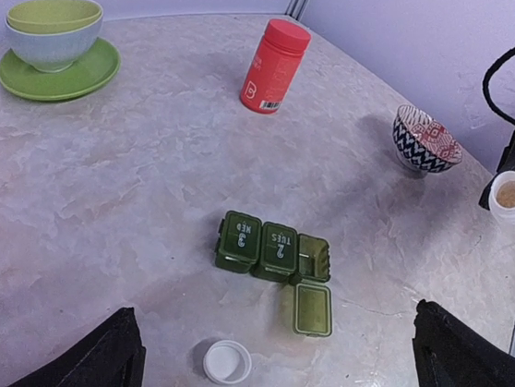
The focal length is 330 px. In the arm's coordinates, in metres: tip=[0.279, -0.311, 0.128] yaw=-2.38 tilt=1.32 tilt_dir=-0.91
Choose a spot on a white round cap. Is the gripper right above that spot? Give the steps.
White round cap: at (228, 359)
Where the gripper would land: (209, 385)
Offset right in the image ≈ 0.011 m
Offset up in the image ≈ 0.019 m
Image right, in the arm's axes = (cos(yaw), sin(yaw)) = (cos(-2.38), sin(-2.38)) = (-0.724, -0.690)
Image up, in the arm's axes = (-sin(yaw), cos(yaw)) = (0.690, -0.724)
Move = offset right * image right + offset up * image up = 0.011 * (-0.724, -0.690) + 0.019 * (0.690, -0.724) = (0.005, -0.021) m
New position = tip + move = (0.279, -0.311) + (0.005, -0.021) = (0.284, -0.332) m
Distance to move = sqrt(0.005^2 + (-0.021)^2) = 0.022 m
Lined up (within 0.02 m)? 0.022 >= 0.02, so no
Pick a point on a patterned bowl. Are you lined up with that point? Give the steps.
Patterned bowl: at (421, 155)
Where the gripper would land: (209, 385)
Offset right in the image ≈ 0.229 m
Offset up in the image ≈ 0.261 m
Image right, in the arm's axes = (cos(yaw), sin(yaw)) = (cos(-2.38), sin(-2.38)) = (-0.724, -0.690)
Image up, in the arm's axes = (-sin(yaw), cos(yaw)) = (0.690, -0.724)
Move = offset right * image right + offset up * image up = 0.229 * (-0.724, -0.690) + 0.261 * (0.690, -0.724) = (0.014, -0.347) m
New position = tip + move = (0.279, -0.311) + (0.014, -0.347) = (0.293, -0.658) m
Distance to move = sqrt(0.014^2 + (-0.347)^2) = 0.347 m
Lined up (within 0.02 m)? 0.347 >= 0.02, so no
